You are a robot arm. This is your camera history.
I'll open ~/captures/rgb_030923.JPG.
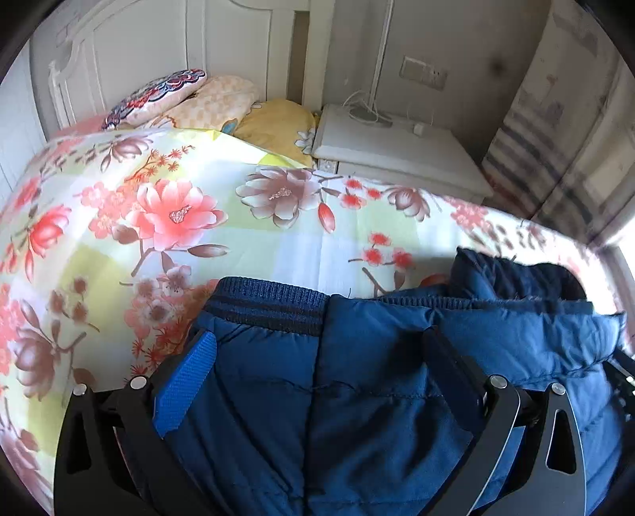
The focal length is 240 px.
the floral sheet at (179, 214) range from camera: 18.7 centimeters
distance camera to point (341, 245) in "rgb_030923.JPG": 19.3 centimeters
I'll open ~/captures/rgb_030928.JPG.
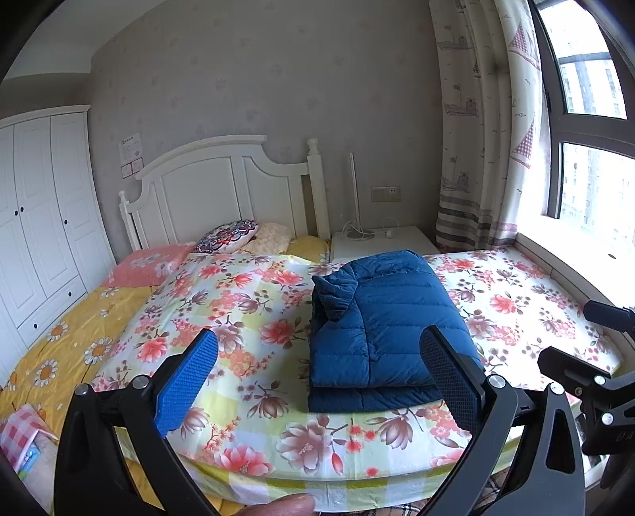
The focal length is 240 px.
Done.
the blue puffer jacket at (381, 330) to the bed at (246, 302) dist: 34.5 centimeters
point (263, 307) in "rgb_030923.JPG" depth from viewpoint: 12.5 centimeters
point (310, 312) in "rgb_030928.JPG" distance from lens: 55.5 centimeters
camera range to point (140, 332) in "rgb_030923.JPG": 13.1 centimeters
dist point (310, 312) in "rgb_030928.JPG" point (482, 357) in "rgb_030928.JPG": 38.1 centimeters
